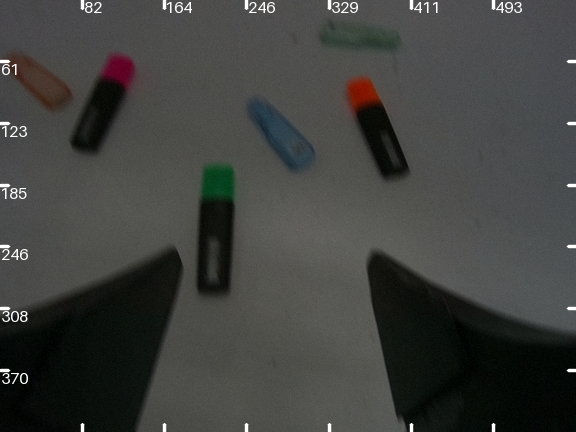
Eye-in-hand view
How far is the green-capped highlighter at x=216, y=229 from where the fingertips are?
Around 5 inches to the green-capped highlighter at x=216, y=229.
